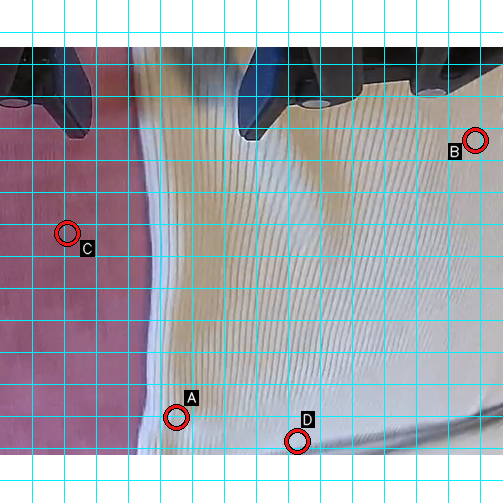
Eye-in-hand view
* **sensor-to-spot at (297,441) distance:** 300 millimeters
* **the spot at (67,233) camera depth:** 175 millimeters
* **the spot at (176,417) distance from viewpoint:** 251 millimeters
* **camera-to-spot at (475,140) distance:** 225 millimeters
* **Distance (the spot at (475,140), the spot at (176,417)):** 196 millimeters
